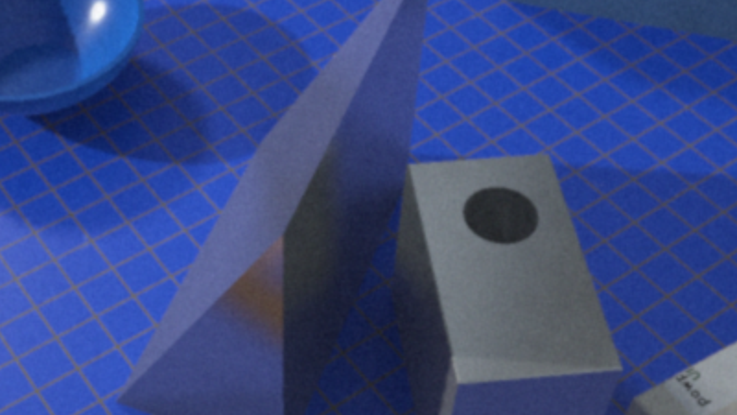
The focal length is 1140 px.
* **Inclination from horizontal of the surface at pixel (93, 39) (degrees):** 37°
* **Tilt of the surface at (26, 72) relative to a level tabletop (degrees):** 0°
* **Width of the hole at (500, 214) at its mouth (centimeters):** 2 cm
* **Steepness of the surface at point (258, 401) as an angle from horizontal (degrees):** 90°
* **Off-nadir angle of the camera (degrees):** 41°
